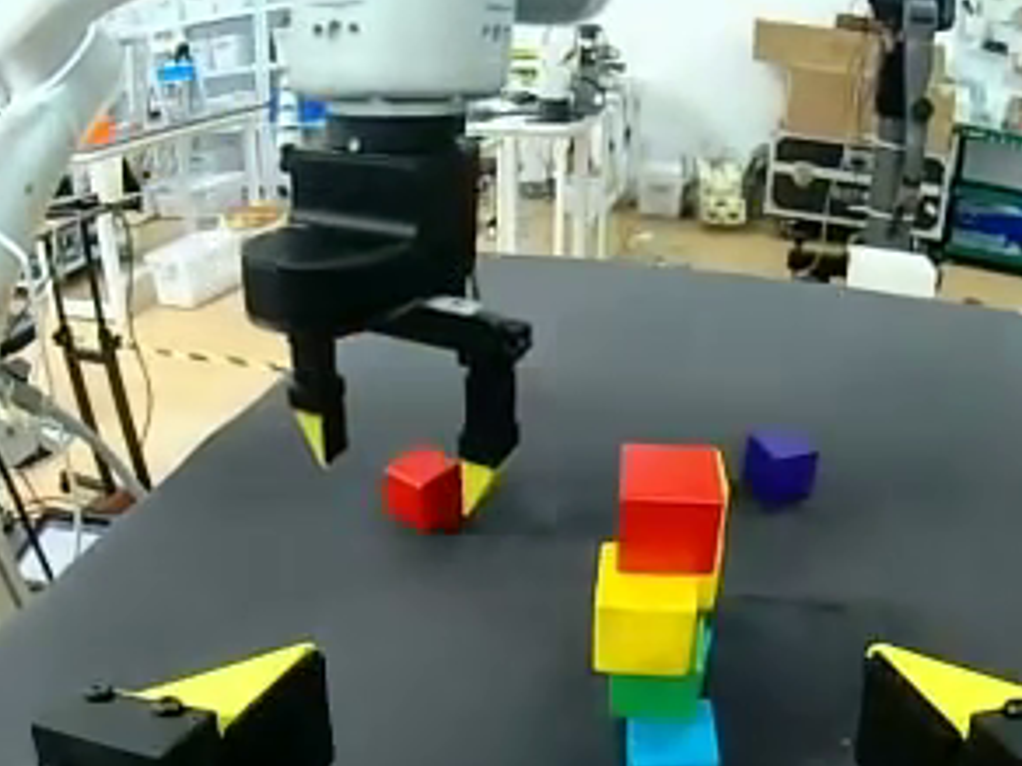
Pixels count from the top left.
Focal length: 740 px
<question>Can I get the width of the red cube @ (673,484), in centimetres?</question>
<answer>roughly 3.0 centimetres</answer>
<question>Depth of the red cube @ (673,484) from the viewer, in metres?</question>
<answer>Maybe 0.217 metres.</answer>
